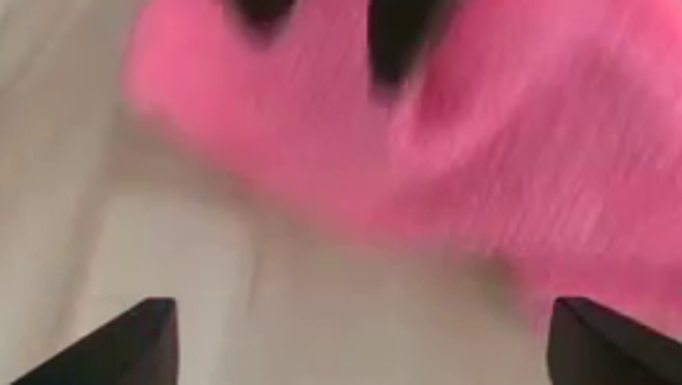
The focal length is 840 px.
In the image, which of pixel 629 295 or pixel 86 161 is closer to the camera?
pixel 629 295

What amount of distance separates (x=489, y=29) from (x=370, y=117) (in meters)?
0.036

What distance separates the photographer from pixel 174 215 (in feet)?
0.748

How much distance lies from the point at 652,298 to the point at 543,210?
0.042 m

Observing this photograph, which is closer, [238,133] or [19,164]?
[238,133]

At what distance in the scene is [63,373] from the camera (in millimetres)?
80

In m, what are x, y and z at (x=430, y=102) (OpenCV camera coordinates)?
(0.020, -0.021, 0.193)

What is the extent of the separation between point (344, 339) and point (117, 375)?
5.38 inches

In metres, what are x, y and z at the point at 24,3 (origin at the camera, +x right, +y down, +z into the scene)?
(-0.100, -0.059, 0.258)

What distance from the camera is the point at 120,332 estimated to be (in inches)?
3.62

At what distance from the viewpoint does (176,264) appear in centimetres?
22.3

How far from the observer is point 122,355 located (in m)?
0.085

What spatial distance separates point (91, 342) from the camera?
0.088 m

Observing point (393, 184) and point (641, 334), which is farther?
point (393, 184)

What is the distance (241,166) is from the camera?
8.72 inches

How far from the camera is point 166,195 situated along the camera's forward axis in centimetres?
23.1

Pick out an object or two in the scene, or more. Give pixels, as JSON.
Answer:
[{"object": "pink towel", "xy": [486, 104]}]

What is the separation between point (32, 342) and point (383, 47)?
0.137 m
